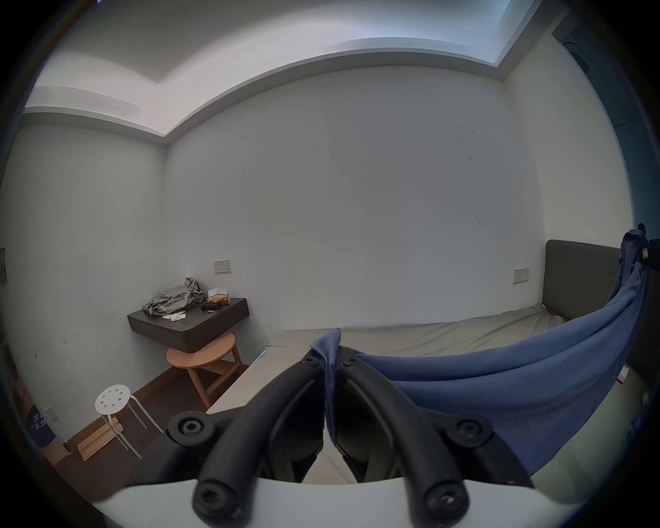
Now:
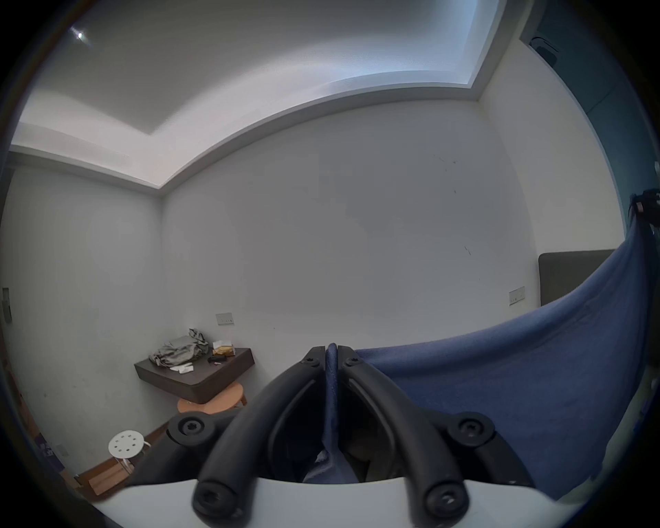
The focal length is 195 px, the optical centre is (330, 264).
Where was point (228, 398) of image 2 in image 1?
[219, 347]
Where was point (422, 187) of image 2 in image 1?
[436, 147]
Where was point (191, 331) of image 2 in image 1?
[187, 280]
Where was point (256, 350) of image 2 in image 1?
[251, 301]
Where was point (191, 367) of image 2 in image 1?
[183, 315]
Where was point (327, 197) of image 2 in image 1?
[338, 145]
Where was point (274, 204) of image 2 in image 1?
[282, 149]
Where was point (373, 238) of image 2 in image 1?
[383, 190]
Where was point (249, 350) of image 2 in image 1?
[244, 300]
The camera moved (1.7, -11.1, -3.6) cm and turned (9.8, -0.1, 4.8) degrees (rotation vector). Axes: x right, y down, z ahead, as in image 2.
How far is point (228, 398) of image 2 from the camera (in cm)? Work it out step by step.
Same point in image 1: (219, 347)
Lens distortion: too large to triangulate
Depth ≈ 84.5 cm
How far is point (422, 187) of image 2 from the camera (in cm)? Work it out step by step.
Same point in image 1: (436, 147)
Lens distortion: too large to triangulate
Depth ≈ 109.7 cm
